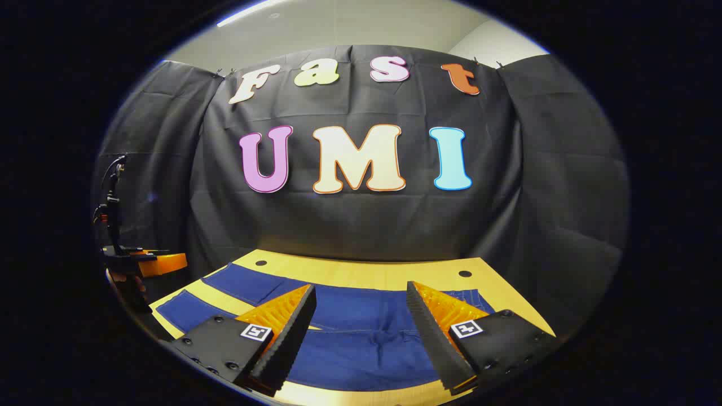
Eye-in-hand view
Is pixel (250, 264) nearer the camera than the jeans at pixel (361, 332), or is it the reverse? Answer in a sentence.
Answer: Checking pixel (250, 264) against the jeans at pixel (361, 332), the one with less depth is the jeans at pixel (361, 332).
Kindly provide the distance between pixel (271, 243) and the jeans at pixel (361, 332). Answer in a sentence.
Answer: As the crow flies, pixel (271, 243) to the jeans at pixel (361, 332) is 633 mm.
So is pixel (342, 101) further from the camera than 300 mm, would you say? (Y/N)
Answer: Y
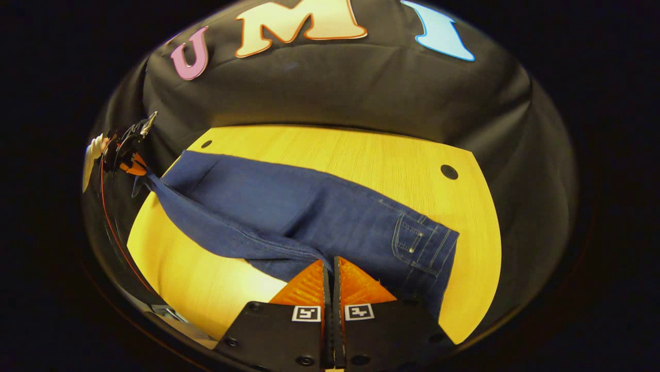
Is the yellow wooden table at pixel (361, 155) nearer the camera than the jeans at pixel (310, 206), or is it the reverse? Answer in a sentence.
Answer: Checking the yellow wooden table at pixel (361, 155) against the jeans at pixel (310, 206), the one with less depth is the jeans.
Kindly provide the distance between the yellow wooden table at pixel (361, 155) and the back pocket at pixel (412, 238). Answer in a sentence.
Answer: As the crow flies, the yellow wooden table at pixel (361, 155) to the back pocket at pixel (412, 238) is 260 mm.
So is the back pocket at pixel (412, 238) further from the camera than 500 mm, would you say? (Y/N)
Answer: N
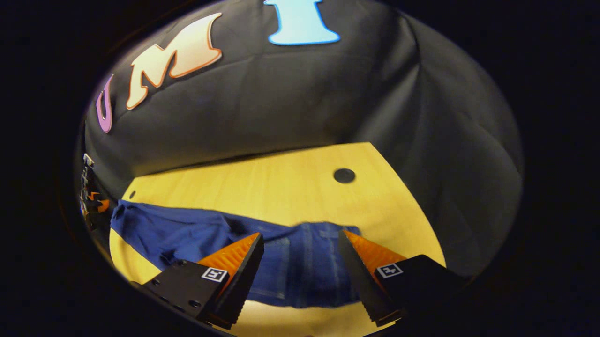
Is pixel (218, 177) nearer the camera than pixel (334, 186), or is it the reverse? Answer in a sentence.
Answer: Checking pixel (218, 177) against pixel (334, 186), the one with less depth is pixel (334, 186).
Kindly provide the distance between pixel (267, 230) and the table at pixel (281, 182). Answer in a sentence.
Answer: As the crow flies, pixel (267, 230) to the table at pixel (281, 182) is 137 mm.
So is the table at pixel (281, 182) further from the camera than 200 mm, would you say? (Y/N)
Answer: Y
